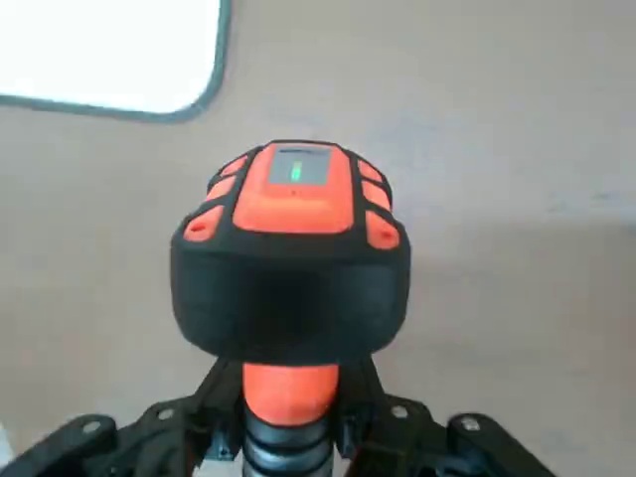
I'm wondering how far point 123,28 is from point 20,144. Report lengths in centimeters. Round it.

The estimated distance from point 123,28 to point 20,144 is 12 cm.

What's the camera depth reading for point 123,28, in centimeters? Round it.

The image puts point 123,28 at a depth of 28 cm.

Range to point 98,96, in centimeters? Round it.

The camera's distance to point 98,96 comes out to 28 cm.

